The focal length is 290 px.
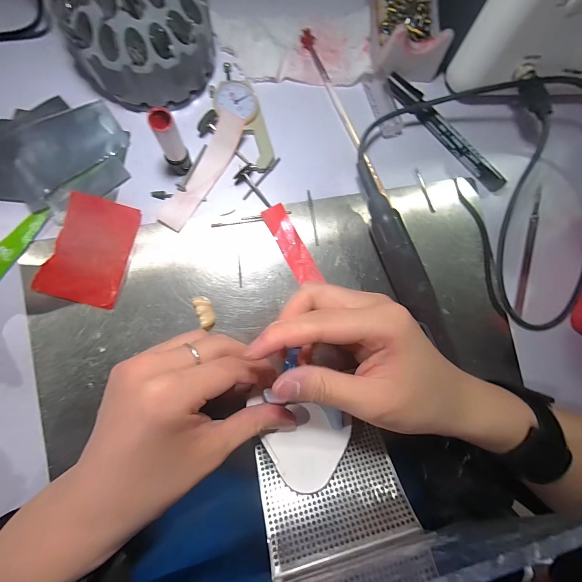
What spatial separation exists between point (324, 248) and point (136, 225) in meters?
0.156

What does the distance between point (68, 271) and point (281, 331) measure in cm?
18.1

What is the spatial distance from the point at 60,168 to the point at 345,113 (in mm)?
242

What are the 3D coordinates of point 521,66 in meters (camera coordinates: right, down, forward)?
(0.195, -0.191, 0.242)

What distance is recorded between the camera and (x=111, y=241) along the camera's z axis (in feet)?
0.744

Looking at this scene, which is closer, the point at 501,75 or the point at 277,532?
the point at 277,532

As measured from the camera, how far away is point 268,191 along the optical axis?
0.812 ft

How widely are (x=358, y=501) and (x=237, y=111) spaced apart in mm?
313

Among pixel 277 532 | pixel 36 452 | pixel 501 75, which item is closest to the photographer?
pixel 277 532

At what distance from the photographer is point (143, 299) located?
0.749 feet

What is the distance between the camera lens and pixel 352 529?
191 millimetres

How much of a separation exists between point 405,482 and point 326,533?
0.077 m

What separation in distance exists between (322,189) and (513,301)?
21.0 cm

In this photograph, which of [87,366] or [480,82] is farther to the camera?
[480,82]

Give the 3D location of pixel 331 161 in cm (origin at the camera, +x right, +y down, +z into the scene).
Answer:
(3.7, -11.9, 26.0)

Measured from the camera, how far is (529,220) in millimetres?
283

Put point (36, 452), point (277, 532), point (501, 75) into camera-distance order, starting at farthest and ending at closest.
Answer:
point (501, 75) > point (36, 452) > point (277, 532)

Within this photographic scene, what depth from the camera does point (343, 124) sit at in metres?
0.259

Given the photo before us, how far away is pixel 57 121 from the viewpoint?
0.738ft

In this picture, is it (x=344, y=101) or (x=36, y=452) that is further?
(x=344, y=101)

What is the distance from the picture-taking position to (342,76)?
0.265m

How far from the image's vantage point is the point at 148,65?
195 mm

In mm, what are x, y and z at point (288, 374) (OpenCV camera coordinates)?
(-1, 48, 168)
